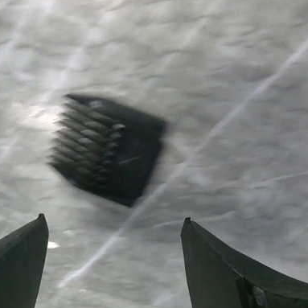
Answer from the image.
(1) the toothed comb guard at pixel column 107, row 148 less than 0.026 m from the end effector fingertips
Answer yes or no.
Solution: No.
